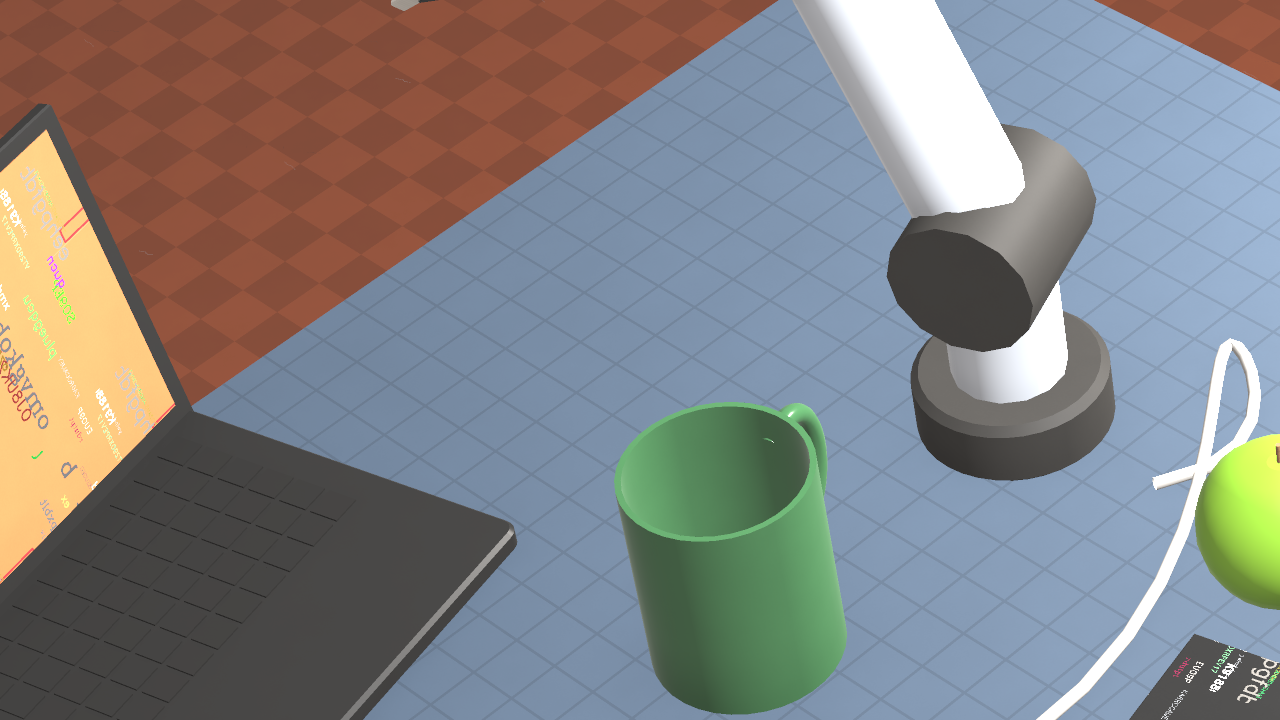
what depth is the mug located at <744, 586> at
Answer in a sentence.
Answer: The camera is 6.7 ft from the mug located at <744, 586>.
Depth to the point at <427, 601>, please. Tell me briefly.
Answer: Estimated at 7.1 ft.
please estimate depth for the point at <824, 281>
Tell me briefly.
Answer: 7.6 ft.
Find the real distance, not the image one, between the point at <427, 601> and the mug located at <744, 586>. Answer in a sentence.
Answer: That's roughly 0.6 ft.
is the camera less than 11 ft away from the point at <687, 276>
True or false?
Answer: true
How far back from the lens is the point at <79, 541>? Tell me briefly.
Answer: Maybe 7.4 ft.
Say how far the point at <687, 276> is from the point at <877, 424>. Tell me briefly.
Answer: 0.5 ft
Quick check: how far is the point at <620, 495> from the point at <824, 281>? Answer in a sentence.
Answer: The distance is about 1.0 ft.
